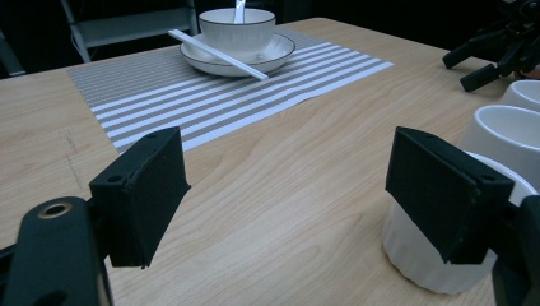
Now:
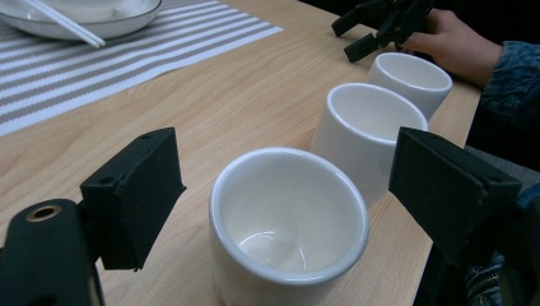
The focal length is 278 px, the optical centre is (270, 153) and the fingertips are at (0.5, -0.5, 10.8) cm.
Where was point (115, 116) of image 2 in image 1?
[276, 131]
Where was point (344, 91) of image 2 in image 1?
[490, 111]
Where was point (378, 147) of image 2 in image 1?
[533, 153]
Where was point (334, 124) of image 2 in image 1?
[487, 136]
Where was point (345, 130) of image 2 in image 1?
[500, 140]
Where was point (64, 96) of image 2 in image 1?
[237, 116]
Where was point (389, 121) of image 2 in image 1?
[536, 135]
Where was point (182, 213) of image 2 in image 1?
[345, 203]
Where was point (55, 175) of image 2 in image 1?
[249, 169]
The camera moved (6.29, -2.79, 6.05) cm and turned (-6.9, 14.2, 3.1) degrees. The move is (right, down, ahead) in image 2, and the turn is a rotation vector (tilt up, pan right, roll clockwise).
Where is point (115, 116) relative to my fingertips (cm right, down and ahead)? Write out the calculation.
Same point in image 1: (276, 131)
Lens distortion: small
Corrected for the turn = (276, 131) rotated by (6.9, -14.2, -3.1) degrees = (203, 97)
Disparity in x = 203 - 115 = 88 px
Pixels from centre = 203 - 270 = -67 px
Depth = (focal length * move right - pixels from centre * move ahead) / disparity = (278 * 6.29 - (-67) * 6.05) / 88 = (1748.62 - (-405.35)) / 88 = 2153.97 / 88 = 24.5 cm
Right of the camera = (x - centre x) * depth / focal length = (115 - 270) * 24.5 / 278 = -13.7 cm
Down from the camera = (y - centre y) * depth / focal length = (116 - 153) * 24.5 / 278 = -3.3 cm
From the fingertips = (right, down, depth) - fingertips = (-13.7, -3.3, 24.5) - (0.5, -0.5, 10.8) = (-14.2, -2.8, 13.7) cm
Between the fingers? no
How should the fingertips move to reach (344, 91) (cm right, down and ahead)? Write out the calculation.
Same point in image 1: (490, 111)
Lens distortion: small
Corrected for the turn = (490, 111) rotated by (6.9, -14.2, -3.1) degrees = (396, 76)
Disparity in x = 396 - 344 = 52 px
Pixels from centre = 396 - 270 = 126 px
Depth = (focal length * move right - pixels from centre * move ahead) / disparity = (278 * 6.29 - 126 * 6.05) / 52 = (1748.62 - 762.3) / 52 = 986.32 / 52 = 19.0 cm
Right of the camera = (x - centre x) * depth / focal length = (344 - 270) * 19.0 / 278 = 5.1 cm
Down from the camera = (y - centre y) * depth / focal length = (91 - 153) * 19.0 / 278 = -4.2 cm
From the fingertips = (right, down, depth) - fingertips = (5.1, -4.2, 19.0) - (0.5, -0.5, 10.8) = (4.6, -3.7, 8.2) cm
Between the fingers? no
